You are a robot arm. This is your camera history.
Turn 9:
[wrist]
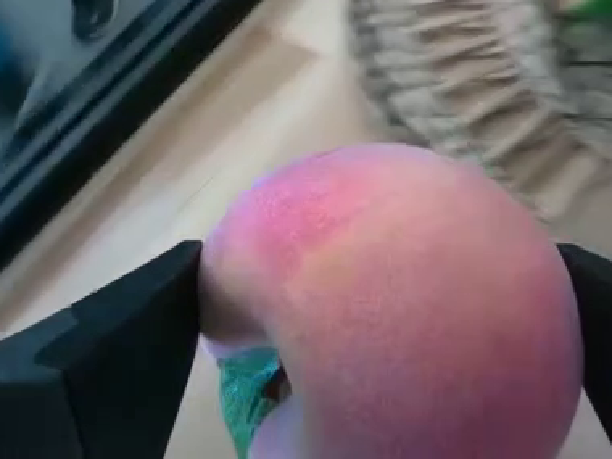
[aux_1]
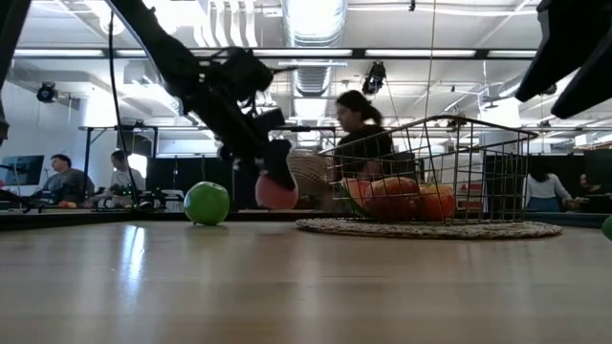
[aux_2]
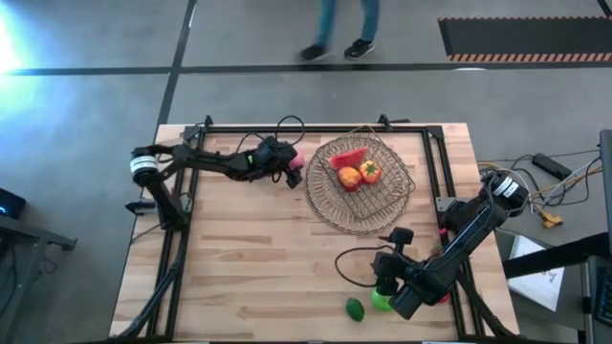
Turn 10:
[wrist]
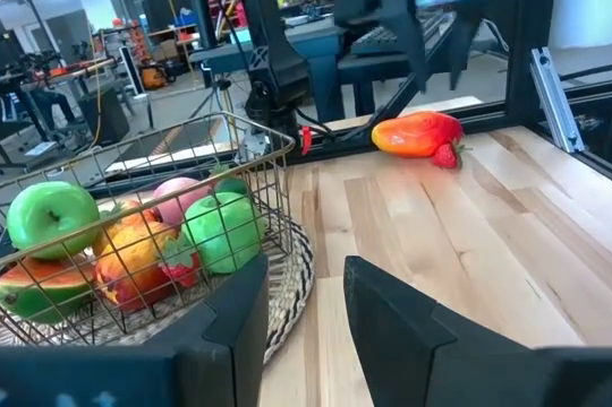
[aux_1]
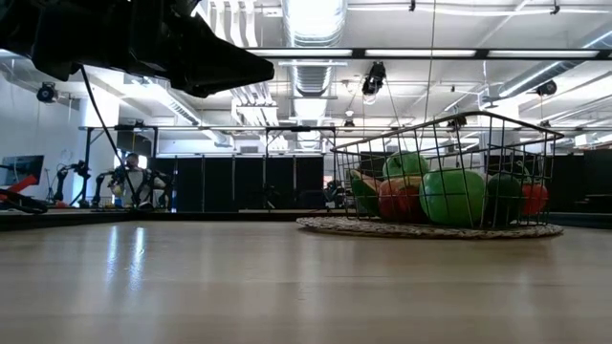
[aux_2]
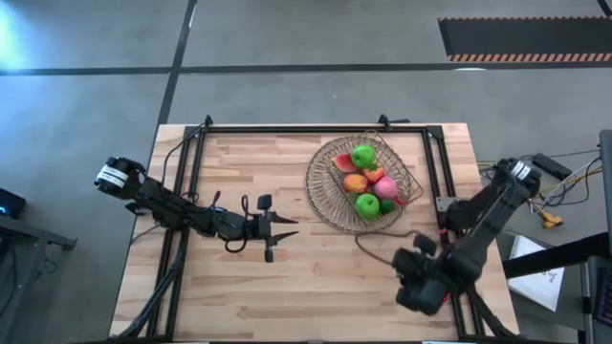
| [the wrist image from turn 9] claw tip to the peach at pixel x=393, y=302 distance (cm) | 3 |
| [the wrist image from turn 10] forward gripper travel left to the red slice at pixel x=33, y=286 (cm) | 16 |
